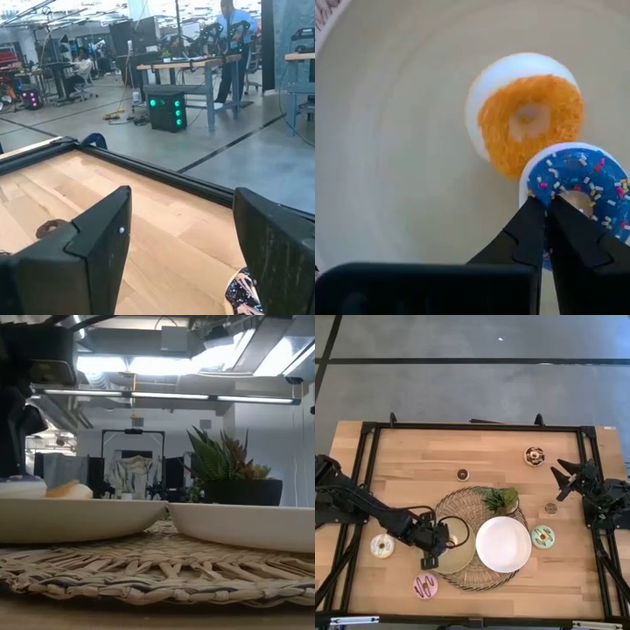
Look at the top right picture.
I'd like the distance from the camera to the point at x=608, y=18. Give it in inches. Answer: 5.1 in
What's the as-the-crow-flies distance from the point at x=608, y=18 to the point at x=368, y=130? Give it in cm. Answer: 12.7 cm
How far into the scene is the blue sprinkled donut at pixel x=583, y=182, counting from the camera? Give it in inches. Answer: 4.0 in
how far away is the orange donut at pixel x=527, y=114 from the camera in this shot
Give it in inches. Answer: 4.7 in
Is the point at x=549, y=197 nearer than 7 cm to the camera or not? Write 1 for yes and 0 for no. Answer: 0
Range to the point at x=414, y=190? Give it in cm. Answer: 13.7 cm
